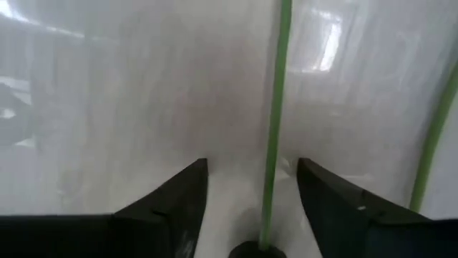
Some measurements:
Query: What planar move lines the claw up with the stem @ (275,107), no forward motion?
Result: Right: 7 millimetres; up: 31 millimetres
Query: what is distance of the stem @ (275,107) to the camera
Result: 95 millimetres
